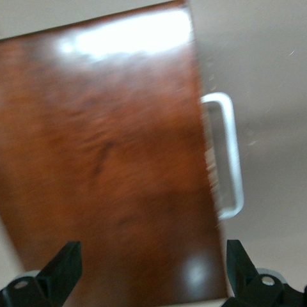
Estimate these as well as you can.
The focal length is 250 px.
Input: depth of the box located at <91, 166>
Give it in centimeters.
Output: approx. 27 cm
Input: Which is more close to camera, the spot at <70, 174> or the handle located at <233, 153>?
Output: the spot at <70, 174>
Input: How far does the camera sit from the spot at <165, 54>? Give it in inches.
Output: approx. 9 in
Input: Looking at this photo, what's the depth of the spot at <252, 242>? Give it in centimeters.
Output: approx. 51 cm
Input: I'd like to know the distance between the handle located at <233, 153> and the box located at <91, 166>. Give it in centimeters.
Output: approx. 29 cm
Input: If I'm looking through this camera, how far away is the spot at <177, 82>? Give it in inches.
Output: approx. 9 in
